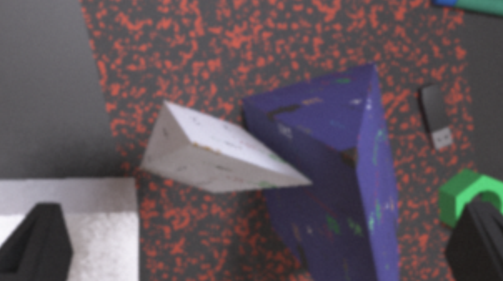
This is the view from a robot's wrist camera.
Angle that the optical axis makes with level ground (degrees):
73
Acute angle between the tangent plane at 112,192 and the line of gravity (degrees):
0
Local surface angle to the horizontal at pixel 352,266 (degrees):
90
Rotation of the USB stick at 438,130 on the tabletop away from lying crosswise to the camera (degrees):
70
